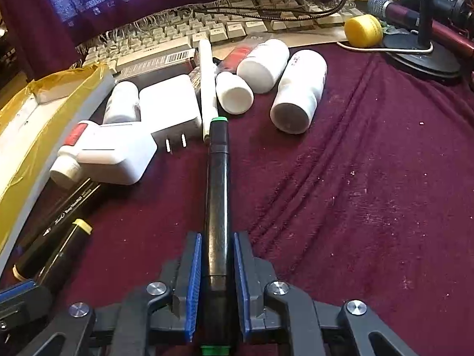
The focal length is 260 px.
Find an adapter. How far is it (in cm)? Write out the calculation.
Position in the image: (170, 108)
Edges: (140, 119), (197, 102)
Size in the image = sqrt((197 - 140)^2 + (119 - 102)^2) = 59 px
Actual size ≈ 4.6 cm
Depth = focal length * actual size / size in the image = 260 * 4.6 / 59 = 20.3 cm
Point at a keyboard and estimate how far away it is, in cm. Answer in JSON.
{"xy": [228, 21], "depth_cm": 30.1}
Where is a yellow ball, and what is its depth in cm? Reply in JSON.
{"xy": [362, 30], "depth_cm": 22.1}
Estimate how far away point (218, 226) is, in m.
0.12
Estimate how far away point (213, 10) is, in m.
0.33
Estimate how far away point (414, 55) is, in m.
0.19
